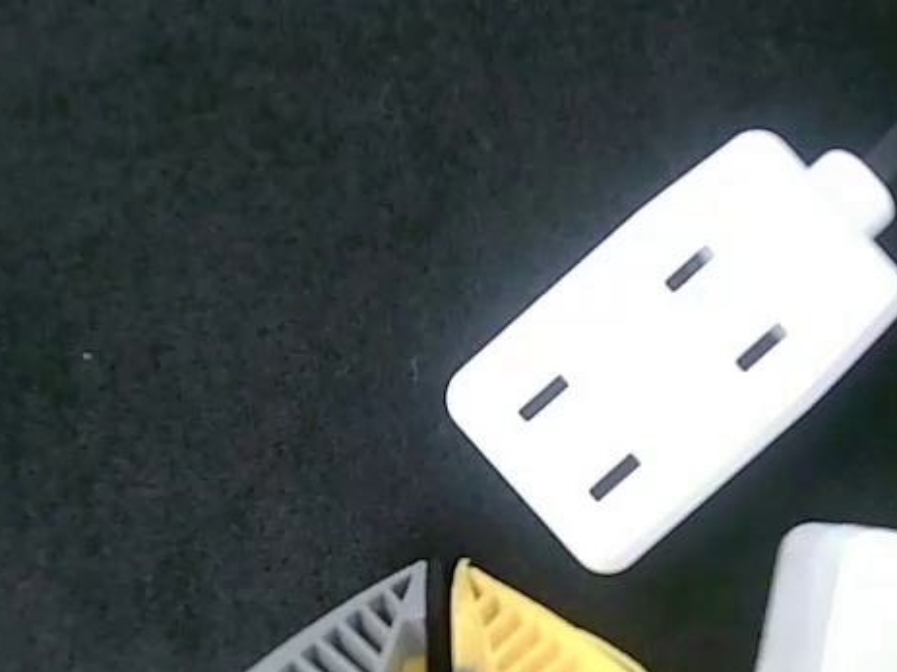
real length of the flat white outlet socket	5.5 cm
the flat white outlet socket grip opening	2.9 cm
